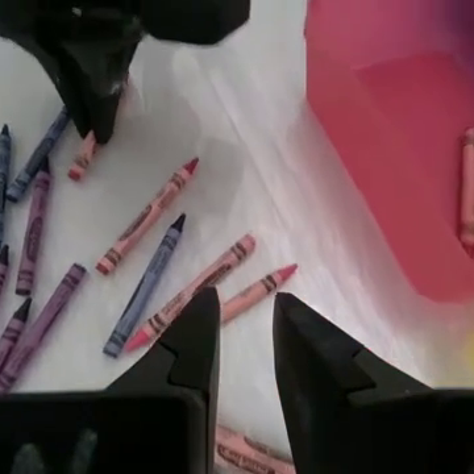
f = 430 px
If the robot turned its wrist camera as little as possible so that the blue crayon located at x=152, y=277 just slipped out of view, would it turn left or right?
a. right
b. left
a.
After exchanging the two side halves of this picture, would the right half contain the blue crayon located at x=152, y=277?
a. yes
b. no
a.
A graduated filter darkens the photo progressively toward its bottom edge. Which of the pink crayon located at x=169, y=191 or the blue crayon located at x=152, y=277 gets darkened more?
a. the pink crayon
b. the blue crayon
b.
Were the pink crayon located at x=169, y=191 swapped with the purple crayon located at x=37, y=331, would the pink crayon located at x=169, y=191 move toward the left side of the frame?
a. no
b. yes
b.
